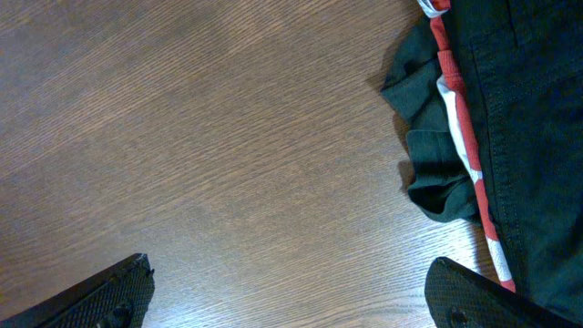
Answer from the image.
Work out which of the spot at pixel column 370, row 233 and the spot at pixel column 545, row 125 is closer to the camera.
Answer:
The spot at pixel column 545, row 125
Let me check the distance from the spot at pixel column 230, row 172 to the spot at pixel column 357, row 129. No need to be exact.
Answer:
12 cm
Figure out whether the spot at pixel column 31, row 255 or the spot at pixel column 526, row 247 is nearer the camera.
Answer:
The spot at pixel column 526, row 247
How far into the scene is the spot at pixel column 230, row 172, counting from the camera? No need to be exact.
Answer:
27 cm
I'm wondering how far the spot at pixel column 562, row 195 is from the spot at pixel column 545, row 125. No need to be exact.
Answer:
5 cm
